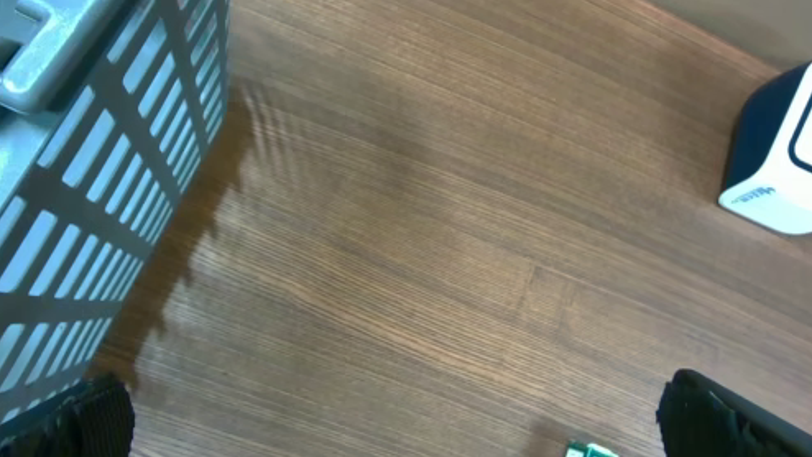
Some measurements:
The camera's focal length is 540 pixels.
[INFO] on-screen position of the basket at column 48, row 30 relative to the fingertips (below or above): above
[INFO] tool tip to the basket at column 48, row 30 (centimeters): 10.0
